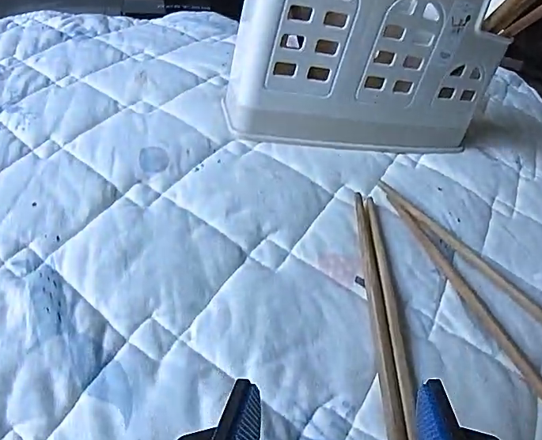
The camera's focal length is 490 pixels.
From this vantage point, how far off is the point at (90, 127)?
Roughly 30.9 cm.
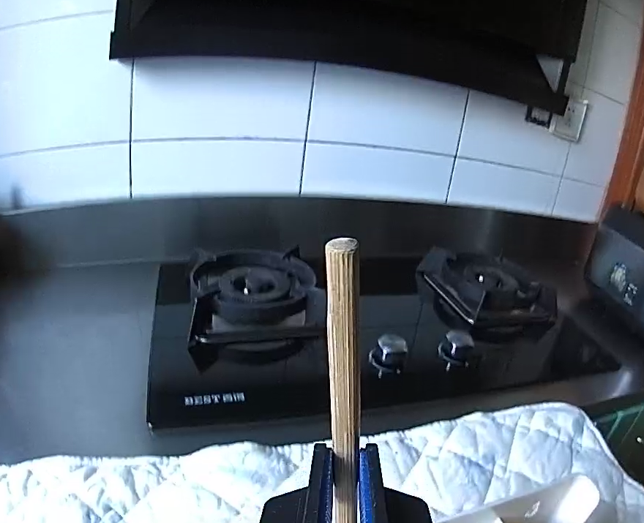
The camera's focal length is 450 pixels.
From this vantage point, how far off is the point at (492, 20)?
Roughly 74.2 cm.
